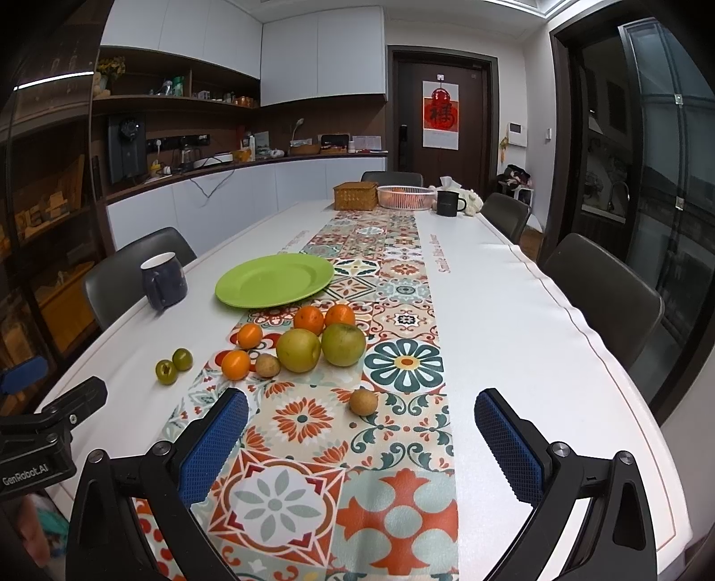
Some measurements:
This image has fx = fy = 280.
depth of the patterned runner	18.3 centimeters
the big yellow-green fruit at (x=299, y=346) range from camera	28.0 centimeters
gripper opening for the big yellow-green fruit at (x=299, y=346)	4.8 centimeters
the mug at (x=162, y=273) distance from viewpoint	40.0 centimeters
